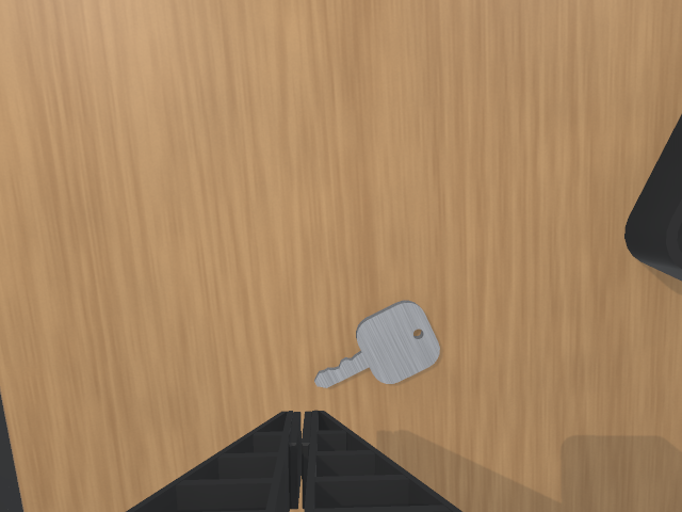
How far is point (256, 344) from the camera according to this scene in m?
0.157

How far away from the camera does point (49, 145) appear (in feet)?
0.468

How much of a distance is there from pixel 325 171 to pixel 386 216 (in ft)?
0.091

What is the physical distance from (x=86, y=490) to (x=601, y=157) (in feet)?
0.770

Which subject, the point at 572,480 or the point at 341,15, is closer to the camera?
the point at 341,15

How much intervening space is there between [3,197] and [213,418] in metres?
0.109

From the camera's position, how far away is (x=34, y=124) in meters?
0.141

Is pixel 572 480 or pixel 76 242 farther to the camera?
pixel 572 480

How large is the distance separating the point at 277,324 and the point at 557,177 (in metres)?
0.119

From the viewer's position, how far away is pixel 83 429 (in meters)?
0.158

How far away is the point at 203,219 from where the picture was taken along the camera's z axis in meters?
0.149

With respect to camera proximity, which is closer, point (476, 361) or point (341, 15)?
point (341, 15)

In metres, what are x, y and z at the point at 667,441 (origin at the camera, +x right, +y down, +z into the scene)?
(0.138, 0.078, 0.174)

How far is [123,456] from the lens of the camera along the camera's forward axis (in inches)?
6.30

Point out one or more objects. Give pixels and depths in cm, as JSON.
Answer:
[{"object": "key", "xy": [388, 347], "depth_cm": 15.7}]

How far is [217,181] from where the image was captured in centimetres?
14.8

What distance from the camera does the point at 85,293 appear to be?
15.1cm

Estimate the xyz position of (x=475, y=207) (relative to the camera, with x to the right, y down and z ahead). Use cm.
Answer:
(5.1, -1.8, 15.5)
